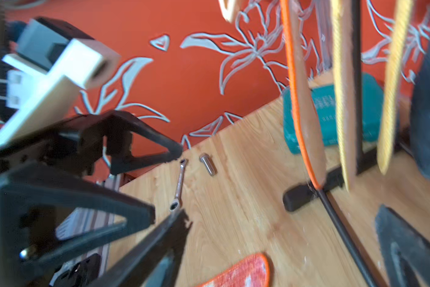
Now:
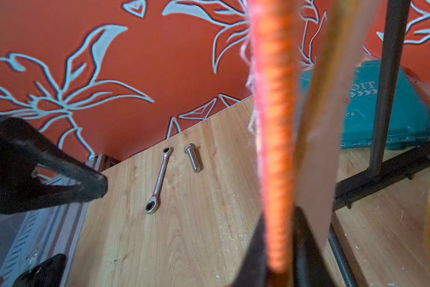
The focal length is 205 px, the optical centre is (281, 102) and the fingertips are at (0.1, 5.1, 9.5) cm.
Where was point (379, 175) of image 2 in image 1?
[361, 160]
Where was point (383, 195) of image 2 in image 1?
[366, 175]
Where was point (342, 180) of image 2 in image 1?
[332, 167]
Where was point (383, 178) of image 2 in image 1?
[364, 162]
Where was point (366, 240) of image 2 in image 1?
[355, 208]
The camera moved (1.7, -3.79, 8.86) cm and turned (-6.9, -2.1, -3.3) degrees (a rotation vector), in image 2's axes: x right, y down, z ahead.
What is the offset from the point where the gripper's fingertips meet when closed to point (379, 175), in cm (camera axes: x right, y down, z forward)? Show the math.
In image 1: (361, 160)
Lens distortion: small
Corrected for the turn = (361, 160) rotated by (6.9, 2.1, 3.3) degrees = (365, 139)
Shift in y = 139 - 175 = -36 px
Pixels from centre = 139 - 102 = 37 px
Depth = (focal length × move down - pixels from centre × move ahead) / shift = (205 × (-3.79) - 37 × 8.86) / (-36) = (-776.95 - 327.82) / (-36) = -1104.77 / (-36) = 30.7 cm
Right of the camera ≈ 14.6 cm
Down from the camera ≈ 10.2 cm
Offset = (right, down, depth) - fingertips = (14.6, 10.2, 30.7) - (0.1, 5.1, 9.5) = (14.5, 5.1, 21.2) cm
Between the fingers? no
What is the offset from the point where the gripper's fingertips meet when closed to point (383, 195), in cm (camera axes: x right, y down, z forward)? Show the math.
In image 1: (366, 175)
Lens distortion: small
Corrected for the turn = (366, 175) rotated by (6.9, 2.1, 3.3) degrees = (368, 154)
Shift in y = 154 - 195 = -41 px
Pixels from centre = 154 - 102 = 52 px
Depth = (focal length × move down - pixels from centre × move ahead) / shift = (205 × (-3.79) - 52 × 8.86) / (-41) = (-776.95 - 460.72) / (-41) = -1237.67 / (-41) = 30.2 cm
Right of the camera ≈ 14.9 cm
Down from the camera ≈ 12.7 cm
Offset = (right, down, depth) - fingertips = (14.9, 12.7, 30.2) - (0.1, 5.1, 9.5) = (14.8, 7.6, 20.7) cm
Between the fingers? no
